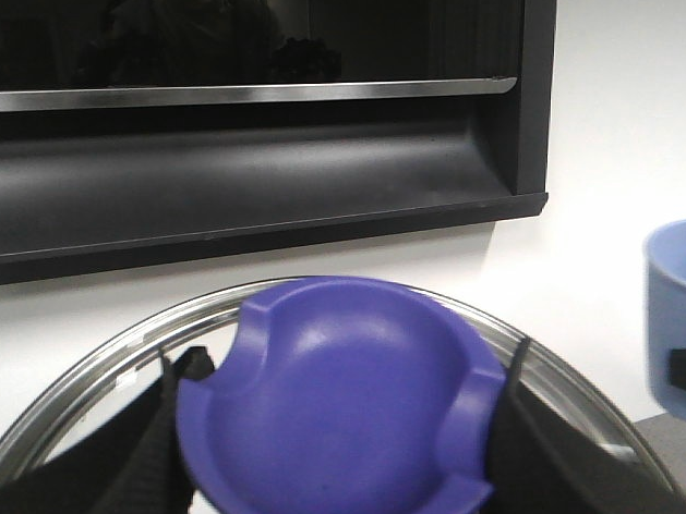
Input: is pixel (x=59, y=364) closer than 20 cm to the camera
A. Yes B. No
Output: B
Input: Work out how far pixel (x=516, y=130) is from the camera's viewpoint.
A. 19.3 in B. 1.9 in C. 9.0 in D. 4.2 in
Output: A
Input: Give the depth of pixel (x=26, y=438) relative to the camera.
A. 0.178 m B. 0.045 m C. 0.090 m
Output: A
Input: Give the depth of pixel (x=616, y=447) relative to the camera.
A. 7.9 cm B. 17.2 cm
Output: A
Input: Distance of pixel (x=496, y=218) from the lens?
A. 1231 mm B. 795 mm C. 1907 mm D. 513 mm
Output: D
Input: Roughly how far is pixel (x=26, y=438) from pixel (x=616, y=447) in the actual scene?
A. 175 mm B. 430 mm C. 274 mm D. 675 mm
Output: A
